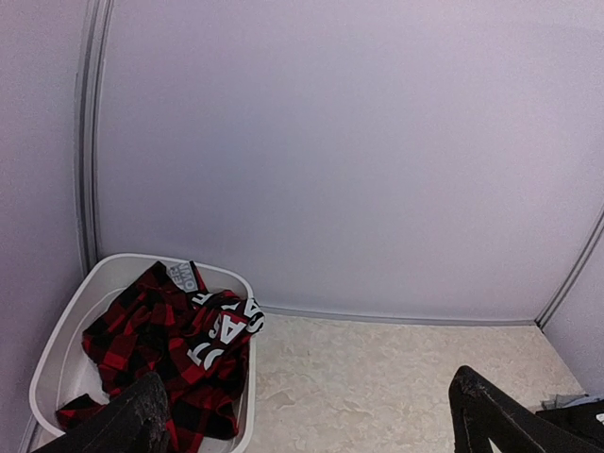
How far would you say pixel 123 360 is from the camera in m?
0.383

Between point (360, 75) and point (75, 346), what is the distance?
1.930ft

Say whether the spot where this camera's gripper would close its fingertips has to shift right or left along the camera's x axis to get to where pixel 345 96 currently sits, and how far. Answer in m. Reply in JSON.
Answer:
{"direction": "right", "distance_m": 0.064}

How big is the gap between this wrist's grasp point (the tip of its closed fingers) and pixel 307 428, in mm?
402

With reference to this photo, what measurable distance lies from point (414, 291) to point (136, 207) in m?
0.575

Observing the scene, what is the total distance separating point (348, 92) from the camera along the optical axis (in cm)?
47.4

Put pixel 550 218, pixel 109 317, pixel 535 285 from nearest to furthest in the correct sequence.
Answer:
pixel 109 317
pixel 550 218
pixel 535 285

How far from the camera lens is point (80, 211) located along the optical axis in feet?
1.587

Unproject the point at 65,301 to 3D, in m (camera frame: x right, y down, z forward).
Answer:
(-0.412, 0.129, 0.468)

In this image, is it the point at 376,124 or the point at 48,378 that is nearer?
the point at 48,378

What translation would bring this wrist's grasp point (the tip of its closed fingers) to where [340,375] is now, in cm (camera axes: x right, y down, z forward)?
(6.2, 20.0, 43.1)

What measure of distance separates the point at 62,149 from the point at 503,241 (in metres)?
0.852

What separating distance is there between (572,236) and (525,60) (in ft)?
1.651

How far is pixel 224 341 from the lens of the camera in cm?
41.3

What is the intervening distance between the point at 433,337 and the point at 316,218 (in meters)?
0.376

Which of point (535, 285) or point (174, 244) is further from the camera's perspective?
point (535, 285)

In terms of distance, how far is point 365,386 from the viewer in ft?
1.677

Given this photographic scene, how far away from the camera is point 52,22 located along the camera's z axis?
261 mm

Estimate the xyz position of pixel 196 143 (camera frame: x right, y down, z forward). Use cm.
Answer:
(-16.3, -12.8, 48.4)

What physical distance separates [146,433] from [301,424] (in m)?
0.411

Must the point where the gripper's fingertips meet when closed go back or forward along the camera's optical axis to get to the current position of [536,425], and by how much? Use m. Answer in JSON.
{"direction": "back", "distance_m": 0.040}

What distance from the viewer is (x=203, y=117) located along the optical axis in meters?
0.466

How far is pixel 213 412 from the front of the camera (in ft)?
1.271

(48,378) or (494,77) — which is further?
(494,77)

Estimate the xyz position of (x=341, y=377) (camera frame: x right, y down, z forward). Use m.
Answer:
(0.064, 0.253, 0.519)

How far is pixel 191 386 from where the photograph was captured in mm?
389

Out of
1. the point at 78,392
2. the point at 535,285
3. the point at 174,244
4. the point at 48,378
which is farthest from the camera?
the point at 535,285
